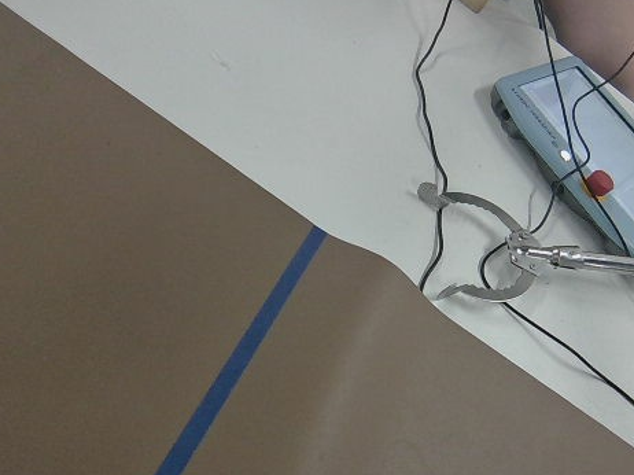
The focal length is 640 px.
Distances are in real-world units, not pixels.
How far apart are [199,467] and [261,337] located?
0.256 ft

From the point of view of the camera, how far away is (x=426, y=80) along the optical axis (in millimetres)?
750

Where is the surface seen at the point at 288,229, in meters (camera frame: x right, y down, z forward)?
(-0.017, -0.005, 0.396)

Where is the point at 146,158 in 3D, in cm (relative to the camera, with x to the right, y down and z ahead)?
(-9.9, -4.6, 38.0)

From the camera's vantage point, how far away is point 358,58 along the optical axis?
714 mm

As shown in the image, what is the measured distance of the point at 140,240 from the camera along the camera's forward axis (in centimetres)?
34.9

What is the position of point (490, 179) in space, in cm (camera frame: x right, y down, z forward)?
(19.2, -6.4, 70.0)

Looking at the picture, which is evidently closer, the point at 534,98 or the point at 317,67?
the point at 317,67

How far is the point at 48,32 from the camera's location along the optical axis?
54.2 centimetres

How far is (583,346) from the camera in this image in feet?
2.04

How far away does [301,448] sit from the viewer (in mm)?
322

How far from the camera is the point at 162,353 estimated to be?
0.32m

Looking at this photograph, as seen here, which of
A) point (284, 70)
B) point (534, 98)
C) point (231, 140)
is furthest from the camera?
point (534, 98)

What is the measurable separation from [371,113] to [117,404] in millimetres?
454

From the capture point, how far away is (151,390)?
1.006 feet

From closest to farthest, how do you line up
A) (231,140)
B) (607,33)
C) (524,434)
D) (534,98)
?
1. (524,434)
2. (231,140)
3. (534,98)
4. (607,33)

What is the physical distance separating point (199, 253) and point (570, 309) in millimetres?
436

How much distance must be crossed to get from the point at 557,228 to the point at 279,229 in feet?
1.41

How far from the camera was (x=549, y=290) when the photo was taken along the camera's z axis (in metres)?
0.64

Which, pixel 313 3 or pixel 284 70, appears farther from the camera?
pixel 313 3

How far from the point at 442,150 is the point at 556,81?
230 mm

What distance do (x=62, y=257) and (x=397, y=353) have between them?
0.19 m

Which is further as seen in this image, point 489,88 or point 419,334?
point 489,88
